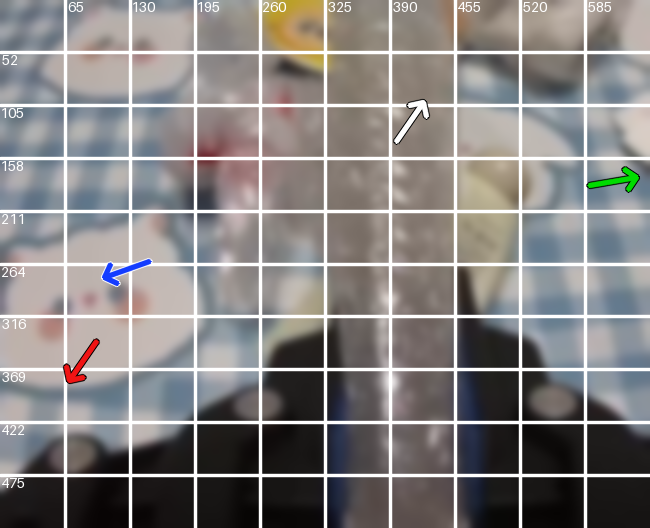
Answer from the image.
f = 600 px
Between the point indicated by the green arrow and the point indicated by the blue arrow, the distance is 0.249 m.
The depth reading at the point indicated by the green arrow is 0.258 m.
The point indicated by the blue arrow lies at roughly 0.255 m from the camera.
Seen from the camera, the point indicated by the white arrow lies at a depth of 0.109 m.
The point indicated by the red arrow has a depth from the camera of 0.234 m.
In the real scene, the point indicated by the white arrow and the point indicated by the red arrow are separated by 0.195 m, point to point.
